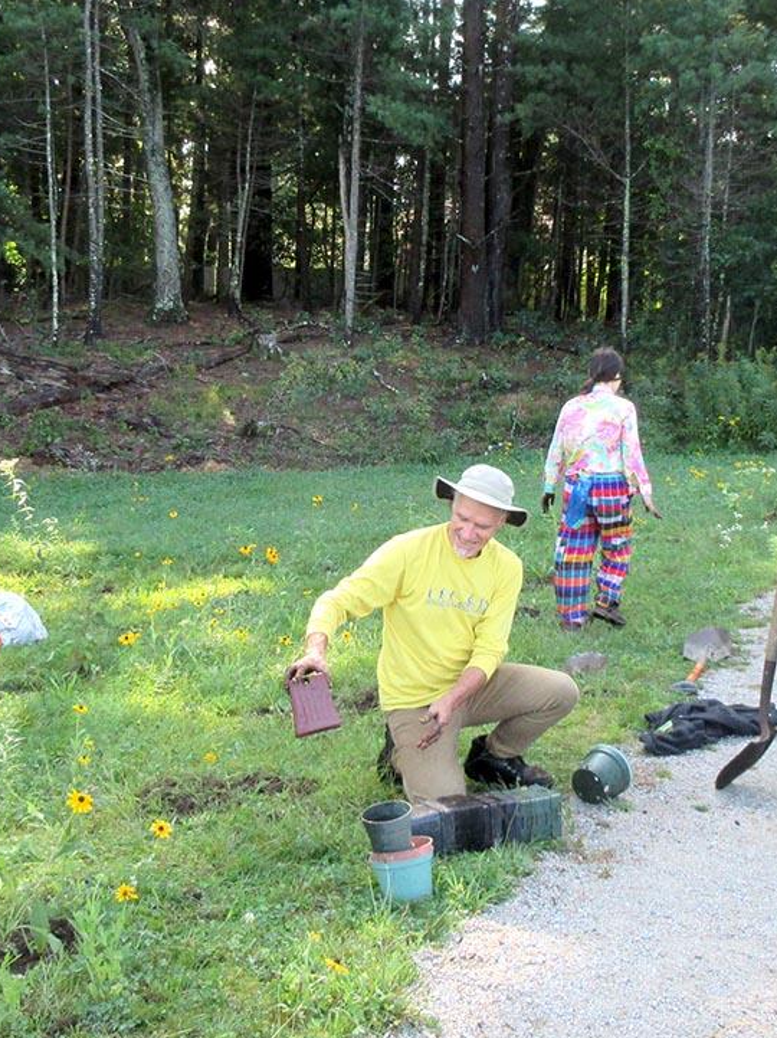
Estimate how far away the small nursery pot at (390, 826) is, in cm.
407.4
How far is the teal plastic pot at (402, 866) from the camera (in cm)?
410.5
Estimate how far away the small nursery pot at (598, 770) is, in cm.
500.0
